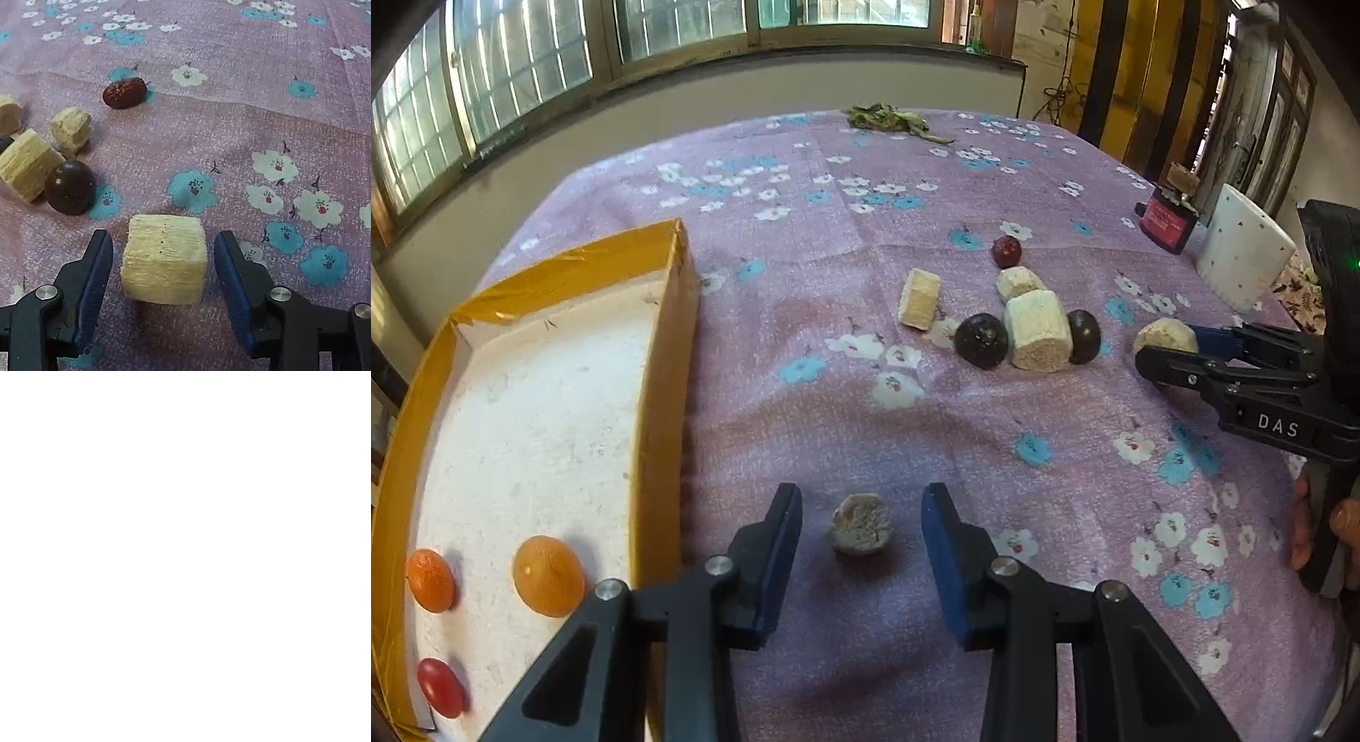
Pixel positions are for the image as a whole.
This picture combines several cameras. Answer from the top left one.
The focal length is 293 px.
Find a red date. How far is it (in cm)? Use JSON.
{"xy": [125, 93], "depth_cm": 18.6}
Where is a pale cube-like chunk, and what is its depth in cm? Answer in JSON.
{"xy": [163, 259], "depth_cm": 9.8}
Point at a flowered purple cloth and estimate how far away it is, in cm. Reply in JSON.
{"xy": [257, 59], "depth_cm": 22.1}
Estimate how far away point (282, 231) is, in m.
0.129
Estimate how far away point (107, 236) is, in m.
0.111
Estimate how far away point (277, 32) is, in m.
0.252
